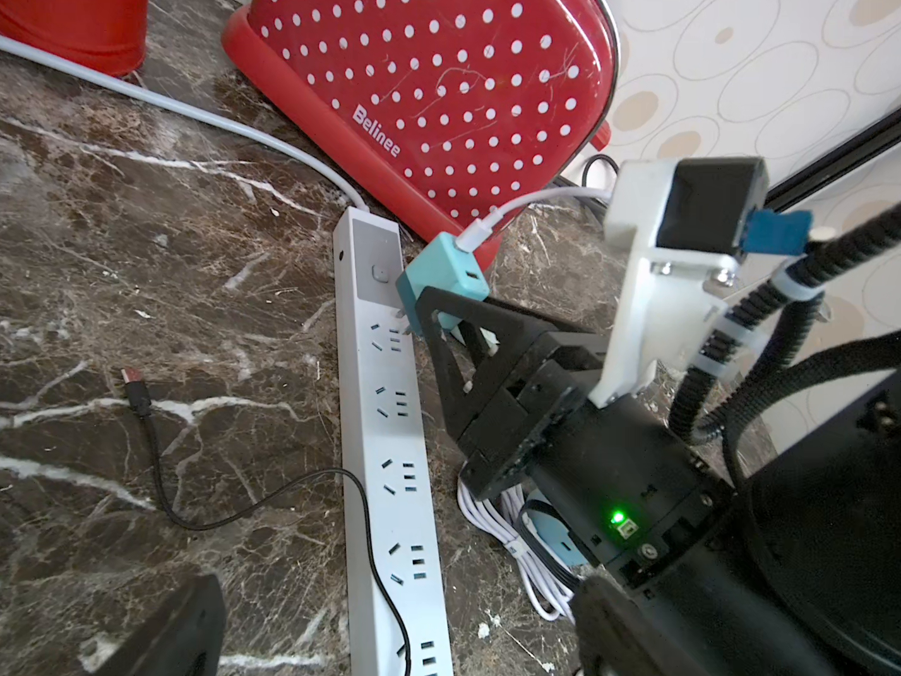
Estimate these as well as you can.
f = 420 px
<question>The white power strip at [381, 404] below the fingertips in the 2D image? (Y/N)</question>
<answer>N</answer>
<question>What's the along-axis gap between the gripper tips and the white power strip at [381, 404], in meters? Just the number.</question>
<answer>0.153</answer>
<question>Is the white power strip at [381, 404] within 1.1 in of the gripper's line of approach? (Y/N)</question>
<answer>N</answer>
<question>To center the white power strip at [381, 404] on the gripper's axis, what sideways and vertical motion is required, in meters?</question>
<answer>left: 0.008; down: 0.048</answer>
